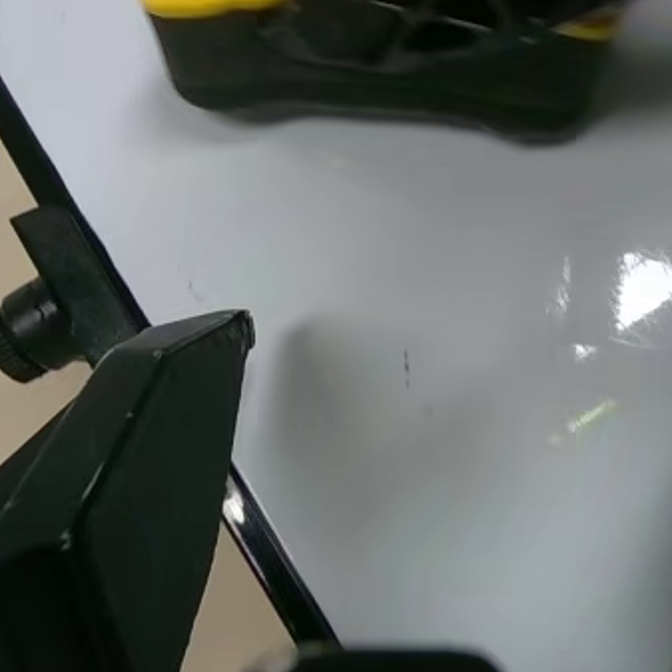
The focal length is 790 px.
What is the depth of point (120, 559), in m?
0.07
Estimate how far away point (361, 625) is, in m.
0.11
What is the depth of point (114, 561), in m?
0.06
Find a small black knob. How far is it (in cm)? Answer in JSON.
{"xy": [24, 336], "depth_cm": 10.9}
